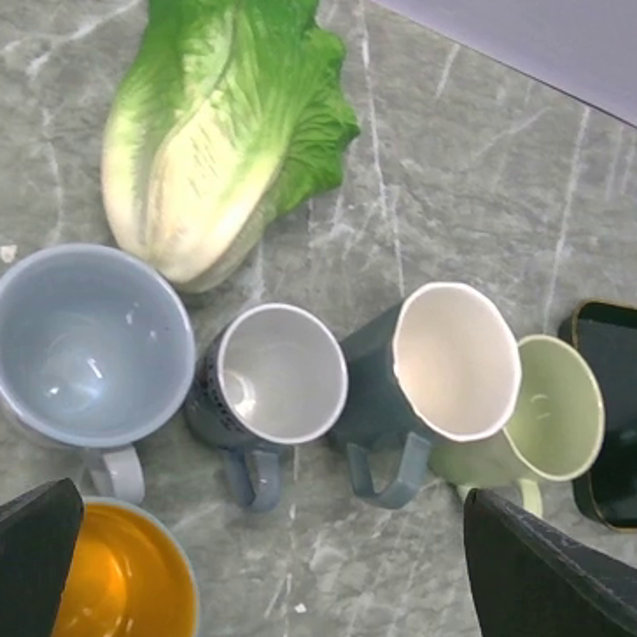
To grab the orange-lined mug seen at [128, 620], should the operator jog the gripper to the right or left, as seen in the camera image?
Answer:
Left
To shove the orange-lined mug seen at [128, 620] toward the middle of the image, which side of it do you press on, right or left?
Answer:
Left
